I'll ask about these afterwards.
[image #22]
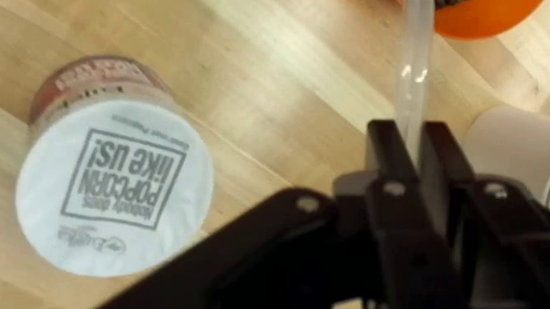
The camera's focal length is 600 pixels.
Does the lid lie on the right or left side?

Left.

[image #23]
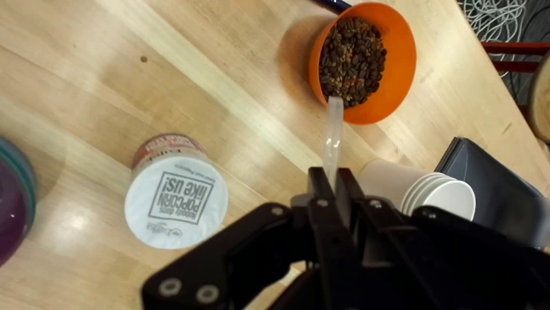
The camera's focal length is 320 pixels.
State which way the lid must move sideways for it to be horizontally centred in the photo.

Right.

